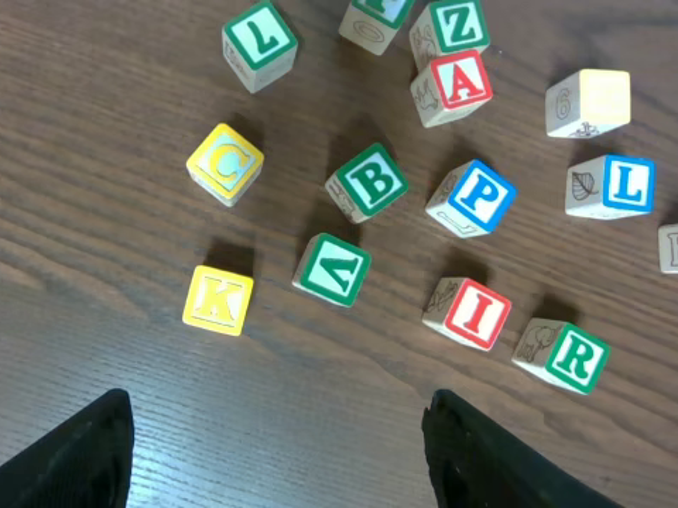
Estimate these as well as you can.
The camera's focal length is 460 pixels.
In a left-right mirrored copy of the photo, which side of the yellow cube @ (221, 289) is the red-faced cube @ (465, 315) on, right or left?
left

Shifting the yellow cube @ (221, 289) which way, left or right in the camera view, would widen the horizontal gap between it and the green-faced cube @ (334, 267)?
left

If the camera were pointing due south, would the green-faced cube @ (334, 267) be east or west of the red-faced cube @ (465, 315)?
east

